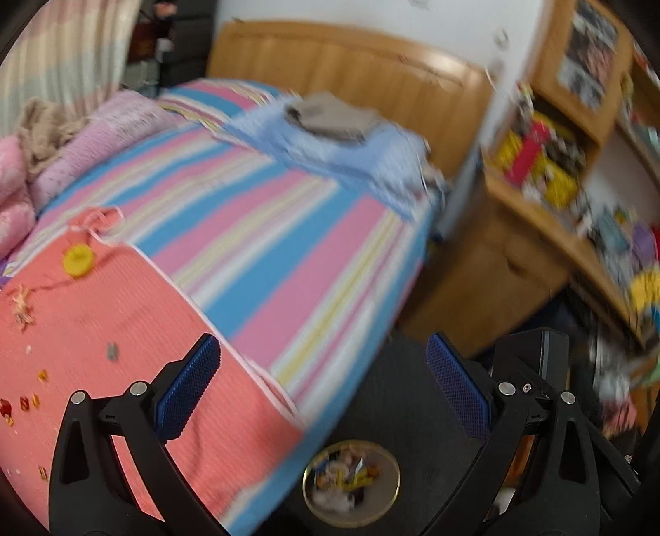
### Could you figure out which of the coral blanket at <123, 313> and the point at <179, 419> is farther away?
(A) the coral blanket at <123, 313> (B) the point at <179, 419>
(A)

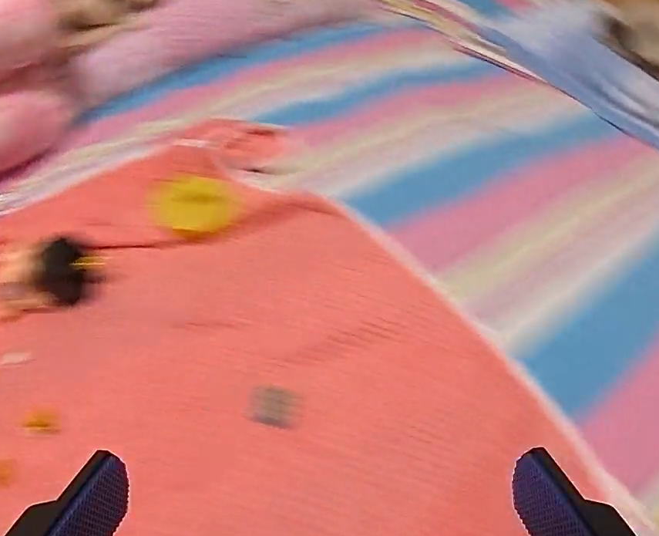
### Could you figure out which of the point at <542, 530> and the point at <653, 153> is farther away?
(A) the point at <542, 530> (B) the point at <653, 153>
(B)

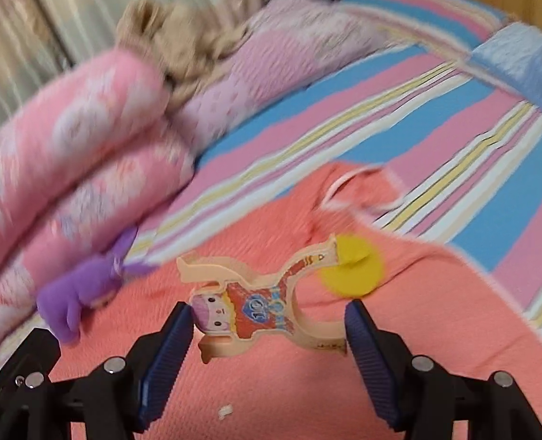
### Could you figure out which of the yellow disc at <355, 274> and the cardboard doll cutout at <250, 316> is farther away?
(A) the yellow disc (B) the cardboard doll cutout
(A)

